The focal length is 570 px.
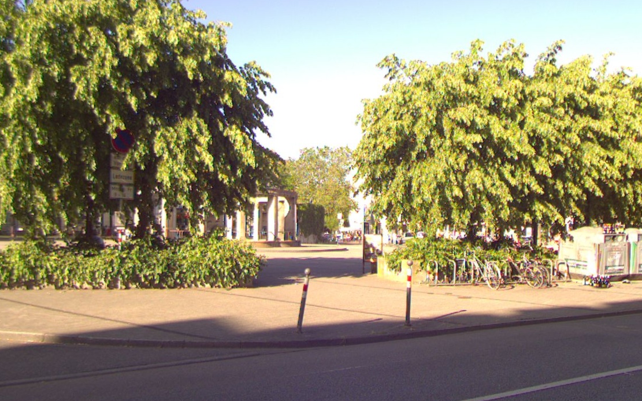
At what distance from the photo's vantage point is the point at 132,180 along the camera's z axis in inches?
564

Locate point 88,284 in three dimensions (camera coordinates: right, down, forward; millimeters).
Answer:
(-5471, 1904, 13425)

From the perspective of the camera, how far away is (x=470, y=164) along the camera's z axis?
1532 centimetres

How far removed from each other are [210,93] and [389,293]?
21.2ft

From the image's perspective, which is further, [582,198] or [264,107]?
[582,198]

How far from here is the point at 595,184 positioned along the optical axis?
56.9 feet

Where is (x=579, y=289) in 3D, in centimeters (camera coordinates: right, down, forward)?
(657, 219, 1429)

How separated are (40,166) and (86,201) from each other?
1.62 m

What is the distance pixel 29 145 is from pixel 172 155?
2977 mm

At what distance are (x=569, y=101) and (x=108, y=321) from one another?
586 inches

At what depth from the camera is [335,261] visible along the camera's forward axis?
866 inches

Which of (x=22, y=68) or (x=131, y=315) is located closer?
(x=131, y=315)

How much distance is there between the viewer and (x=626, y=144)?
708 inches

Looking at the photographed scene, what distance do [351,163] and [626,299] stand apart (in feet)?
28.1

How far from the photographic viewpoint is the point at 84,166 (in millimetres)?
12828

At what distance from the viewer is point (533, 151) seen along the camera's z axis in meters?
17.1

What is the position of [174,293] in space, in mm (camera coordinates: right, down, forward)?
(-3127, 1914, 12123)

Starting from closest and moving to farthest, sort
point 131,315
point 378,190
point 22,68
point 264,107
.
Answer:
point 131,315, point 22,68, point 264,107, point 378,190

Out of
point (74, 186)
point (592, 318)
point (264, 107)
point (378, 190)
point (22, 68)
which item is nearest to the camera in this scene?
point (592, 318)

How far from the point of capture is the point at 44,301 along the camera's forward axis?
35.6 ft

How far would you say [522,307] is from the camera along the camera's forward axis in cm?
1129

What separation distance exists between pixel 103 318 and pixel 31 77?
536 cm

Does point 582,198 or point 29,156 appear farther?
point 582,198
